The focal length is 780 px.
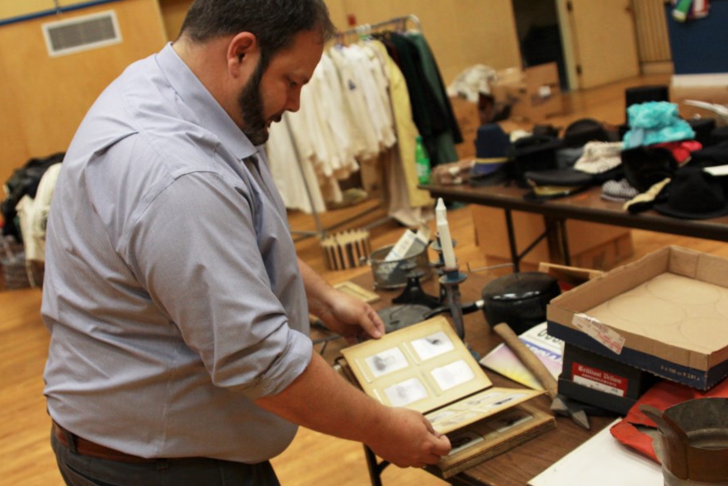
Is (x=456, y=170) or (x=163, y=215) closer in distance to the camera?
(x=163, y=215)

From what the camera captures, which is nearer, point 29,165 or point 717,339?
point 717,339

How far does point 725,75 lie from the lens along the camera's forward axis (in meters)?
7.33

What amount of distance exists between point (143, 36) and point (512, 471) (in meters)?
7.19

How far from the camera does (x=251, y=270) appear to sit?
1148 millimetres

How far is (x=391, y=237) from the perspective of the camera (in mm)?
6039

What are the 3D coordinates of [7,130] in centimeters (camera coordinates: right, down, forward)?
(-342, -108, 749)

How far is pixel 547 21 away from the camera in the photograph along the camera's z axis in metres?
11.8

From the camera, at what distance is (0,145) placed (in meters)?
7.50

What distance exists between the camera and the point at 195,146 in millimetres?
1175

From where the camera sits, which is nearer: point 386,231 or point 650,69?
point 386,231

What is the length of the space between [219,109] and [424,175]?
10.1ft

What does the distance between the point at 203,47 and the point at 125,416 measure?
638 mm

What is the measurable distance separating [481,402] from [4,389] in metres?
3.88

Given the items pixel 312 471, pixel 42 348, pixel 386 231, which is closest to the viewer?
pixel 312 471

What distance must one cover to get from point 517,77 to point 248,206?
7618 millimetres

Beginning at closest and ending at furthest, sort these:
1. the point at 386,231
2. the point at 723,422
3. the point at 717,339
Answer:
the point at 723,422 < the point at 717,339 < the point at 386,231

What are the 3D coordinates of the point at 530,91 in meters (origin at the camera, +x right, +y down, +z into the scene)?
(1.79, -1.63, 8.45)

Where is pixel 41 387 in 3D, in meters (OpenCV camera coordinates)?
(-1.85, 0.83, 4.49)

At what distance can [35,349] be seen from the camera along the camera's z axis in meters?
5.21

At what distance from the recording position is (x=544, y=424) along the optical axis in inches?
57.1

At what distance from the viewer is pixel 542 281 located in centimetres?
187

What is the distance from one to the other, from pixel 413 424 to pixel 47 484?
8.59 ft
